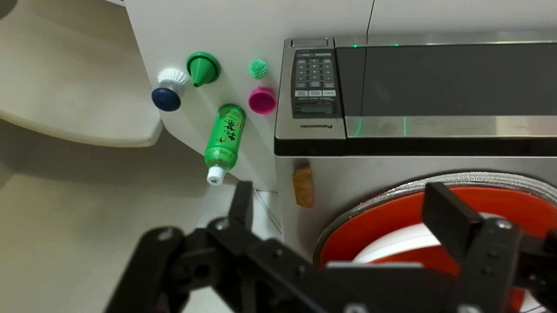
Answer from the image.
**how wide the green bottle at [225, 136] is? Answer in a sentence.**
I'd estimate 62 mm.

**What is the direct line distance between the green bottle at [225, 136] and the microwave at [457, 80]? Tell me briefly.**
Approximately 424 mm.

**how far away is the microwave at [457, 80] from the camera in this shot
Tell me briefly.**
Approximately 455 mm.

